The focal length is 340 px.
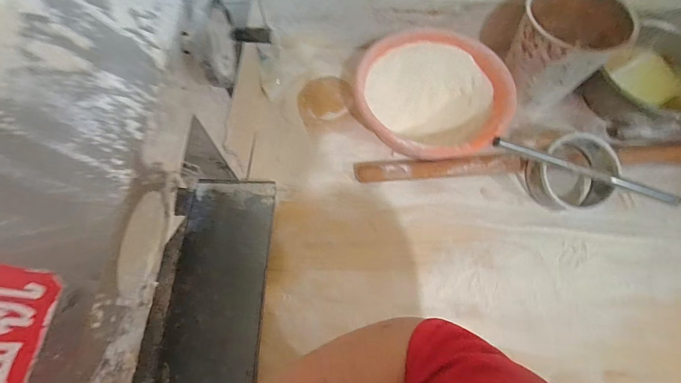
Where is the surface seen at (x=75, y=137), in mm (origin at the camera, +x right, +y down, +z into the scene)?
(-209, -42, 264)

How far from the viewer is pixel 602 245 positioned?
1.751 feet

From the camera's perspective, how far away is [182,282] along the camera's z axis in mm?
538

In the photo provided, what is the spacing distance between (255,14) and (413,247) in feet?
1.767

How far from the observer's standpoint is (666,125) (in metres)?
0.586

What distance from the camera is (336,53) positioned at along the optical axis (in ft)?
2.370

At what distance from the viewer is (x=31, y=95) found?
0.801ft

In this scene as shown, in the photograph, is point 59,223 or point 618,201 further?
point 618,201

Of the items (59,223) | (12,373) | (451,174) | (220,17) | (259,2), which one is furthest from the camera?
(259,2)

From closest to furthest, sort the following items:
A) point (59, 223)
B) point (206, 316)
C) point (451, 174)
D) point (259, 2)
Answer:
point (59, 223) < point (206, 316) < point (451, 174) < point (259, 2)

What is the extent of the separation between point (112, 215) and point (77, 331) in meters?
0.089

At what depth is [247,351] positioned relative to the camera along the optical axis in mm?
510

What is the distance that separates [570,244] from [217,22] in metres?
0.609

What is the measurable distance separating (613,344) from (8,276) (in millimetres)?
702

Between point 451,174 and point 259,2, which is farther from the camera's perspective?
point 259,2

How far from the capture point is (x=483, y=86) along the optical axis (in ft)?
2.041

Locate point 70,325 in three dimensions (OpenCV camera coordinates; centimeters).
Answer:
(-19.5, 9.7, 24.2)

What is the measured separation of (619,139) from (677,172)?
0.319ft

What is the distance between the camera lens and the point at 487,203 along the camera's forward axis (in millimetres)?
589

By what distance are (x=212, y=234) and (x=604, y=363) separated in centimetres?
63.7

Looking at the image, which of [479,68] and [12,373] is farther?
[479,68]

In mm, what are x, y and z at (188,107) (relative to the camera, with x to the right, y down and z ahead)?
(-185, -102, 407)

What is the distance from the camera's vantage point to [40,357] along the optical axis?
0.224 metres
